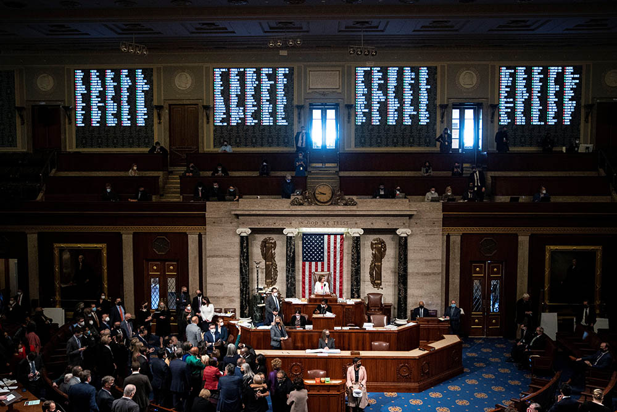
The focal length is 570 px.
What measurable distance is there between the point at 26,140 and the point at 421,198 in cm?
1534

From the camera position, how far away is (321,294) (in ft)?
52.9

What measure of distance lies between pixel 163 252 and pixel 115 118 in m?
7.19

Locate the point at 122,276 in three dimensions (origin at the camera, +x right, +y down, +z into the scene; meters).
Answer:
(-5.74, 2.17, 17.50)

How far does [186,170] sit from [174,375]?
10611mm

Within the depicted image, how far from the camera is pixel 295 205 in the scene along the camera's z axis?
16812mm

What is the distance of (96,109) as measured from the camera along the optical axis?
21.8 metres

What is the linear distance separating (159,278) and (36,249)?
3.92m

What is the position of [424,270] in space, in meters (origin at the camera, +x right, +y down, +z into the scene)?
(3.46, 1.94, 16.95)

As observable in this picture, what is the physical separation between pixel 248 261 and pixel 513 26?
11752 mm

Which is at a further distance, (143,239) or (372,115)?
(372,115)

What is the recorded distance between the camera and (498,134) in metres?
20.3

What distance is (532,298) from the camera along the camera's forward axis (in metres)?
17.0

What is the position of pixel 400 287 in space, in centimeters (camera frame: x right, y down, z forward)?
(273, 243, 1689)

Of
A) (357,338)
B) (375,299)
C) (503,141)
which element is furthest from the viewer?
(503,141)

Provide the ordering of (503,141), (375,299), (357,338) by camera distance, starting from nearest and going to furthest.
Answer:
(357,338) < (375,299) < (503,141)

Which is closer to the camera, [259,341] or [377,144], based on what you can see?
[259,341]

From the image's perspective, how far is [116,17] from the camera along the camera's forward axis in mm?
18172

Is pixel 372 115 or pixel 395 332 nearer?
pixel 395 332

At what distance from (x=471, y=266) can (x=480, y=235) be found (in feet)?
3.24

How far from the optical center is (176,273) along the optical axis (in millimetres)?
17469

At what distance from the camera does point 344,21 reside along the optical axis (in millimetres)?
18516

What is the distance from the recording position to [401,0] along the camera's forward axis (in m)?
17.2
